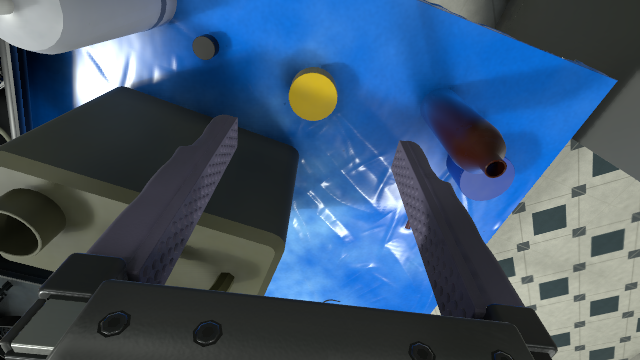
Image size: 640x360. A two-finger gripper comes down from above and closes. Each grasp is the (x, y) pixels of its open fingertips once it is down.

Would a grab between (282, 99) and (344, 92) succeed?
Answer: Yes

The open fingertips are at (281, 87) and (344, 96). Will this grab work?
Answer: Yes

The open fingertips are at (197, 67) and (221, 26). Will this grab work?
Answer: Yes

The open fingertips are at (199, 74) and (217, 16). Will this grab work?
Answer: Yes

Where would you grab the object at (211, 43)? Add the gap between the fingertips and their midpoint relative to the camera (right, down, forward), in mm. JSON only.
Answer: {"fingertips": [[195, 64], [221, 26]], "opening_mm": 55, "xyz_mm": [-127, -151, 368]}

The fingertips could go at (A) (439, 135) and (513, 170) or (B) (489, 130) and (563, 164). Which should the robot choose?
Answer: A

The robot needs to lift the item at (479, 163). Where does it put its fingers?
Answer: [[441, 155], [517, 146]]

